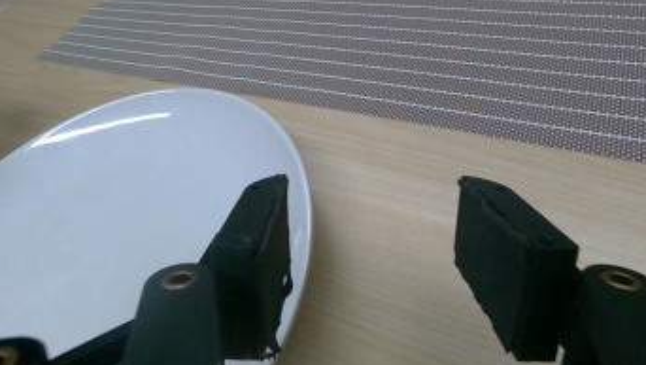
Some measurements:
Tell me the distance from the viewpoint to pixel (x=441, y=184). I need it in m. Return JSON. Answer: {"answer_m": 0.186}
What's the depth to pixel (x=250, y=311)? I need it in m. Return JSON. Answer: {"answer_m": 0.073}
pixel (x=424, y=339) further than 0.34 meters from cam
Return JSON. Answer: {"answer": false}
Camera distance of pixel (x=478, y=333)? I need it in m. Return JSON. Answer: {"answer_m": 0.147}
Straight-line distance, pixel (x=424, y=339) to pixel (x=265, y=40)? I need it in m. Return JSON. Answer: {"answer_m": 0.225}
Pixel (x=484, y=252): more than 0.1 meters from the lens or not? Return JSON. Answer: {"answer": false}
